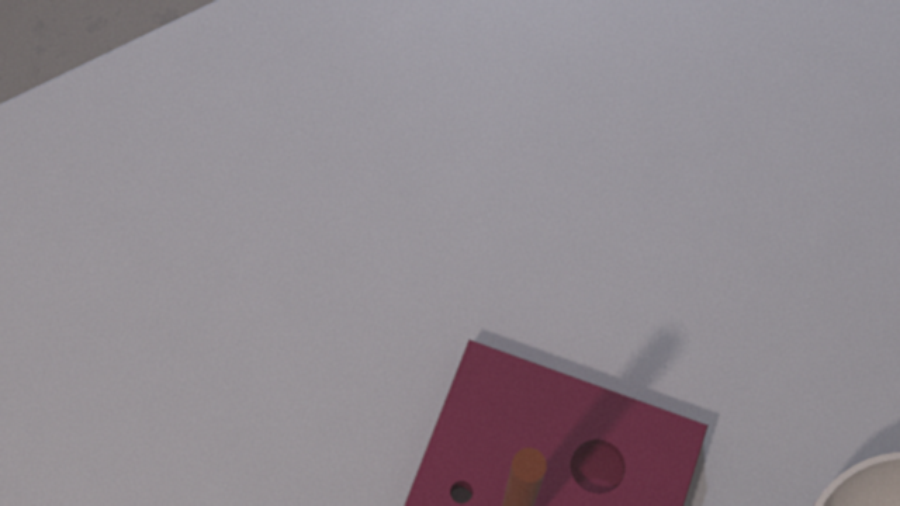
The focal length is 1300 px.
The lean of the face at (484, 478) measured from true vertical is 90°.
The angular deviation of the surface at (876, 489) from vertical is 30°.
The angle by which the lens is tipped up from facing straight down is 22°.
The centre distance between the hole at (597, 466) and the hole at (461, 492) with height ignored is 0.04 meters.
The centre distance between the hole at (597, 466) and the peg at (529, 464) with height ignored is 0.03 meters.
